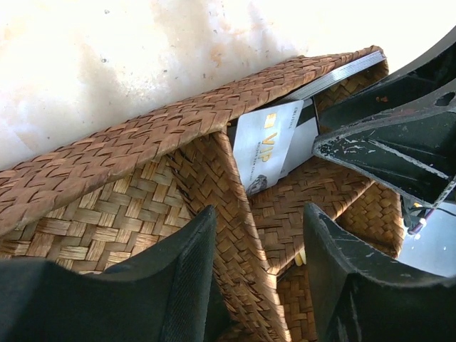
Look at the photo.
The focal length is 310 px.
L/R offset to the woven basket @ (16, 209) from the tips? (Unit: m) Tell me briefly. -> Roughly 0.081 metres to the left for the woven basket @ (16, 209).
